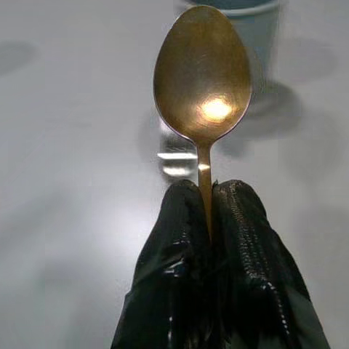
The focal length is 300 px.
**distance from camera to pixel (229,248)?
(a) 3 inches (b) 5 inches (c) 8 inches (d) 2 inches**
(a)

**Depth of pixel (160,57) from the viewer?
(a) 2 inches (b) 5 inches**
(b)

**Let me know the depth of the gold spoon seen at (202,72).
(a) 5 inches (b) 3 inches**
(a)

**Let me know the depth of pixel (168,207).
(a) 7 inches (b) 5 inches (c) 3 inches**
(c)

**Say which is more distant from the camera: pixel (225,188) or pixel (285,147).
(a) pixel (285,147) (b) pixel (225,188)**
(a)

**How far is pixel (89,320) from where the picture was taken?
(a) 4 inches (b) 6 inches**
(b)

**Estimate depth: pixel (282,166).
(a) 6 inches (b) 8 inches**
(b)

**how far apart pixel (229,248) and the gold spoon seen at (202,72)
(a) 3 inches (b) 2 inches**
(a)

